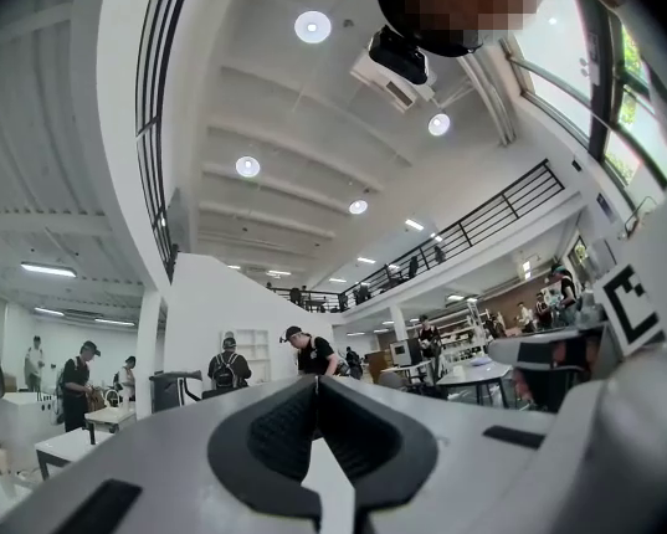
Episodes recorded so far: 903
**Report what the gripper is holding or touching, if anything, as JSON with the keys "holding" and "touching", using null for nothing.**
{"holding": null, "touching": null}

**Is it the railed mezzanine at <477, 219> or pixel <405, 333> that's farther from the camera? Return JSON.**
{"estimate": "pixel <405, 333>"}

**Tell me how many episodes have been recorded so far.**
903 episodes

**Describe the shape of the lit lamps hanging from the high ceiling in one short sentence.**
The hanging lamps look round.

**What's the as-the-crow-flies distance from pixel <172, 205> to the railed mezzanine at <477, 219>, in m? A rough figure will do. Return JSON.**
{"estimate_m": 8.2}

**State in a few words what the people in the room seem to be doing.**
Working at tables, task unclear

